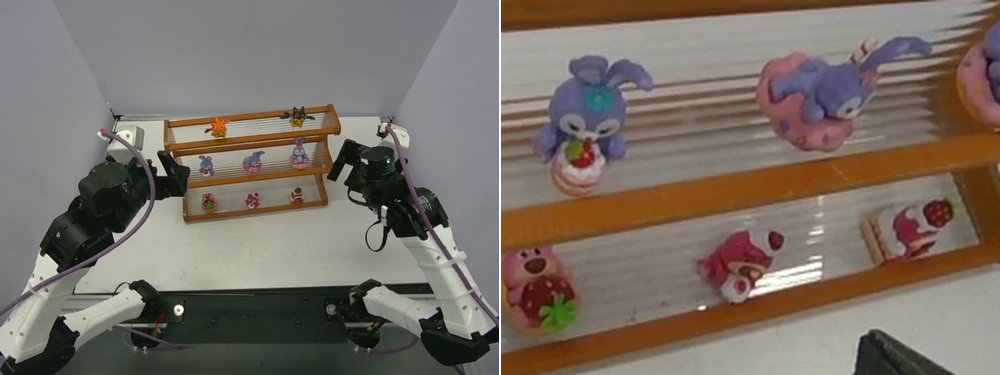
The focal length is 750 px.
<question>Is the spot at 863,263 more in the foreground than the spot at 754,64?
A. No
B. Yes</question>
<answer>A</answer>
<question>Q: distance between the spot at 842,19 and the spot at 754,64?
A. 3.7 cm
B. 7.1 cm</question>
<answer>B</answer>
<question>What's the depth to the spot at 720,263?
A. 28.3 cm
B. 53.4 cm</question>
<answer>B</answer>
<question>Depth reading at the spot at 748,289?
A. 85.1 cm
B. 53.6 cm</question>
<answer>B</answer>
